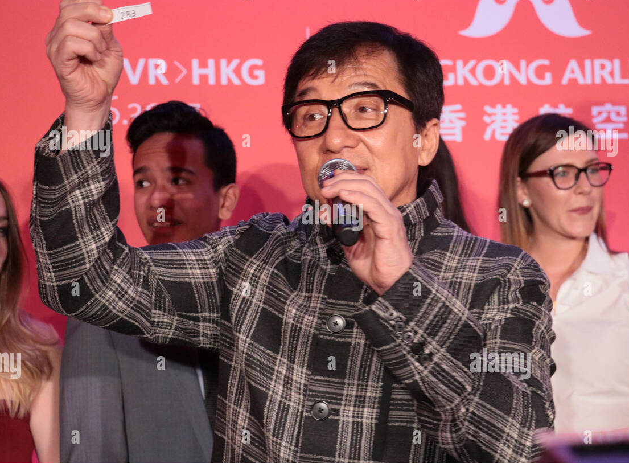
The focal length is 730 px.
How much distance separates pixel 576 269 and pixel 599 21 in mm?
876

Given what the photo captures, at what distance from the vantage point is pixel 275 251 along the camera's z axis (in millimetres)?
1512

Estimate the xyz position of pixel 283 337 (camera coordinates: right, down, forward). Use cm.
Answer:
(-6, 20, 141)

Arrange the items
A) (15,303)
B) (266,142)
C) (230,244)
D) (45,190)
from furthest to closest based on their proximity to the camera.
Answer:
(266,142)
(15,303)
(230,244)
(45,190)

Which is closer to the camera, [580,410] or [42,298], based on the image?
[42,298]

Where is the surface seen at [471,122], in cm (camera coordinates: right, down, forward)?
(56, -39, 263)

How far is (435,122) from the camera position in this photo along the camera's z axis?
1.59 meters

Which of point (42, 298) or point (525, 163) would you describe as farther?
point (525, 163)

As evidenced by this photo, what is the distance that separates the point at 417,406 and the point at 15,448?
54.2 inches

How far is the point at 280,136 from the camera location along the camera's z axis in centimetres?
264

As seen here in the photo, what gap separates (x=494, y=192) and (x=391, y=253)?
1593 mm

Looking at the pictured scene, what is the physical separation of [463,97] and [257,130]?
2.44ft

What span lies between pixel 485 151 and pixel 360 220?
1619 mm

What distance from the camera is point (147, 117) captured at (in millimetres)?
2473

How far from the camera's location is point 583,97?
260cm

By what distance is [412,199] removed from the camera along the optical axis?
5.11 ft

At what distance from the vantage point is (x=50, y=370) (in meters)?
2.18

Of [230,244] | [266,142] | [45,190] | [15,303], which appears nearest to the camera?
[45,190]

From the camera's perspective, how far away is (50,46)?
1274 millimetres

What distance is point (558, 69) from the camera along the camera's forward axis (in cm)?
259

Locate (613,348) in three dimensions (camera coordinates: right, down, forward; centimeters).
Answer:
(99, 39, 240)

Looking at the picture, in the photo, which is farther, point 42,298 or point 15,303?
point 15,303

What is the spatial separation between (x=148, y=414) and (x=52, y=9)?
149 centimetres
